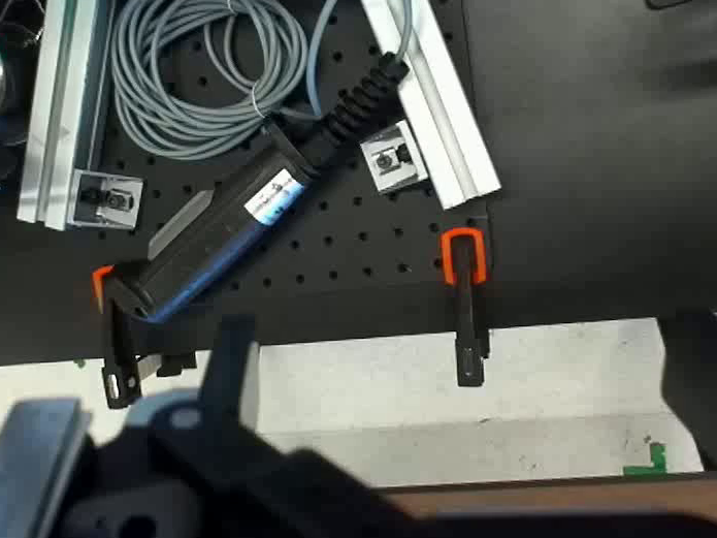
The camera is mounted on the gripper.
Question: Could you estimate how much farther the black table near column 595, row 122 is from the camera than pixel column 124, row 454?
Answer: Roughly 41.0 centimetres.

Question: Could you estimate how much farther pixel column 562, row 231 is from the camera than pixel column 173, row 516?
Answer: Roughly 42.5 centimetres.

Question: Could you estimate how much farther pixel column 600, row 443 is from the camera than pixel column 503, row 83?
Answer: Roughly 76.2 centimetres.

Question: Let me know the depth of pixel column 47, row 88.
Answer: Roughly 54.2 centimetres.

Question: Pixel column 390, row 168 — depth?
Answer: Roughly 53.5 centimetres.

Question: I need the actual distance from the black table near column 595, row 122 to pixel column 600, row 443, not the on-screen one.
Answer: Roughly 89.9 centimetres.

